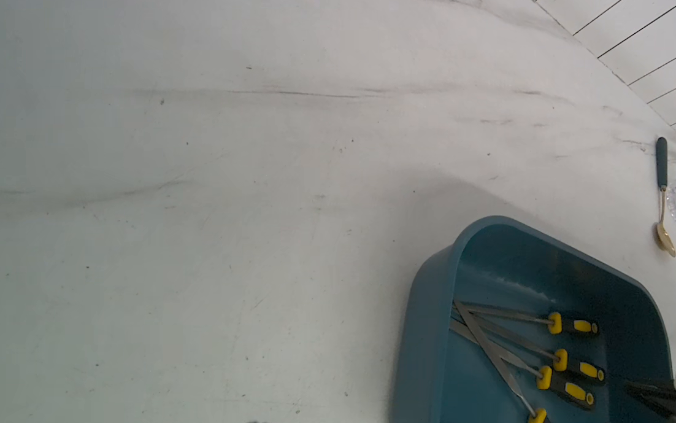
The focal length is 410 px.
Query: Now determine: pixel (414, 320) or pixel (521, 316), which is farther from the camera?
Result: pixel (521, 316)
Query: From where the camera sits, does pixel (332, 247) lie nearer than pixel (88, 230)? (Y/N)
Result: N
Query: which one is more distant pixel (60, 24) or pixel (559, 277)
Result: pixel (559, 277)
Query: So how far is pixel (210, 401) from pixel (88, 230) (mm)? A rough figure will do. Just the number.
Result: 94
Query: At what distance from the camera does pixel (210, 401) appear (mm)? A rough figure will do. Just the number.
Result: 229
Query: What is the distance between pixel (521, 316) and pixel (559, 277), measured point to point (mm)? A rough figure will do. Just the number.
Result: 44
